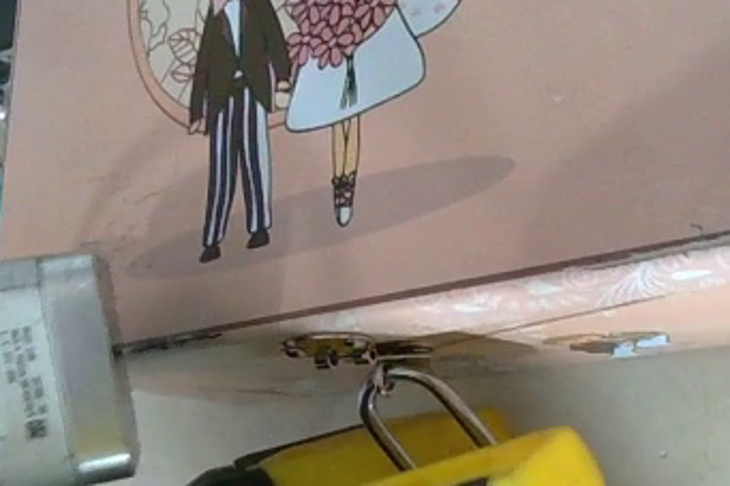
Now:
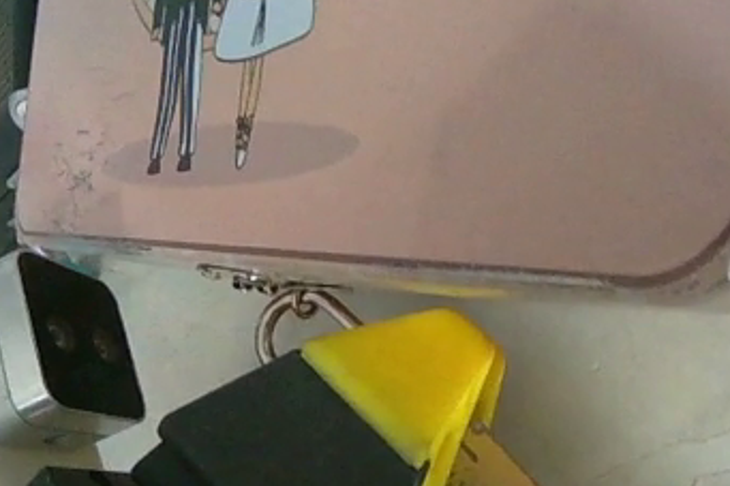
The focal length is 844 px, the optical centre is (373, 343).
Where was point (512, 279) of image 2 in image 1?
moved
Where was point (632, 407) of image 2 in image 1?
out of view
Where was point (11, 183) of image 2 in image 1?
[6, 56]
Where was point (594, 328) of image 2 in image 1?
[669, 415]
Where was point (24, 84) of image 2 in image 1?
out of view
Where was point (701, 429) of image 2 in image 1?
out of view
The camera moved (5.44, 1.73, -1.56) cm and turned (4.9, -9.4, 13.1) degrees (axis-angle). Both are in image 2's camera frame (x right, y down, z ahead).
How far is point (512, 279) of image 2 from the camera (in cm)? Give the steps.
In image 1: it moved, so can't triangulate
Estimated depth ≈ 11.5 cm
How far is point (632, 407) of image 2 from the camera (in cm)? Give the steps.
In image 1: out of view, so can't triangulate
Estimated depth ≈ 19.4 cm
